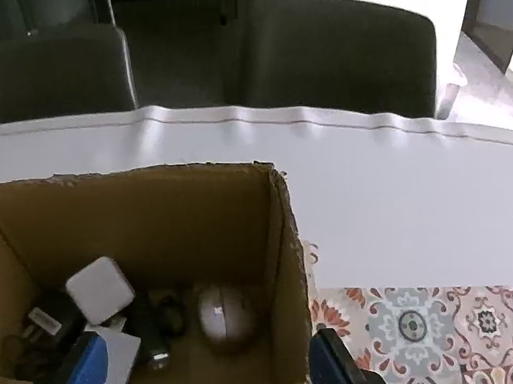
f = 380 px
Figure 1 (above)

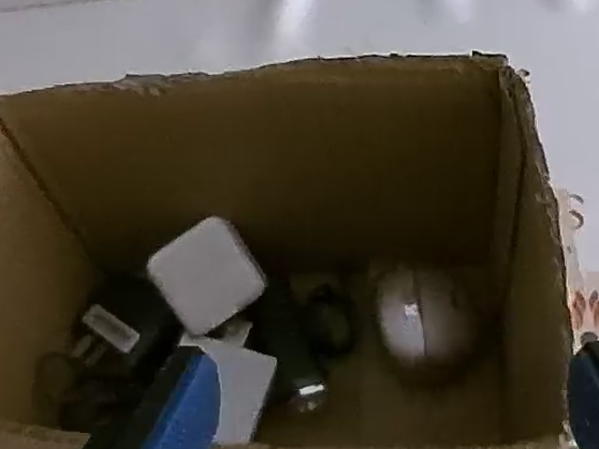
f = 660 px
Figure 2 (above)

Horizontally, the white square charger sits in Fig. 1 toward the left.
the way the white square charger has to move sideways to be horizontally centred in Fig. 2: right.
